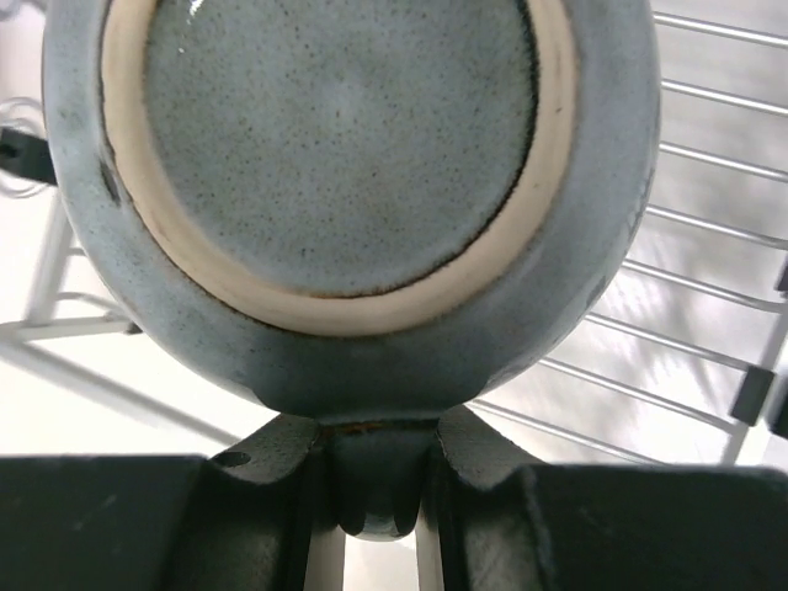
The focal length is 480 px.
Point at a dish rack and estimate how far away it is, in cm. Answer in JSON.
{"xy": [754, 413], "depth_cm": 21.8}
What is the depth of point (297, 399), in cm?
8.4
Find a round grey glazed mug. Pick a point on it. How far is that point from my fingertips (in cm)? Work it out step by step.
Where the fingertips would meet: pixel (381, 365), depth ≈ 14.9 cm
Round grey glazed mug: pixel (357, 206), depth ≈ 7.2 cm
Ahead = object depth − fingertip depth = 7.2 − 14.9 = -7.7 cm
Right of the fingertips ≈ -0.2 cm
Down from the fingertips ≈ -3.4 cm
Total distance = √(ahead² + right² + down²) = √((-7.7)² + (-0.2)² + (-3.4)²) = 8.4 cm
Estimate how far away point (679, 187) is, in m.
0.218
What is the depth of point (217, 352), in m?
0.079
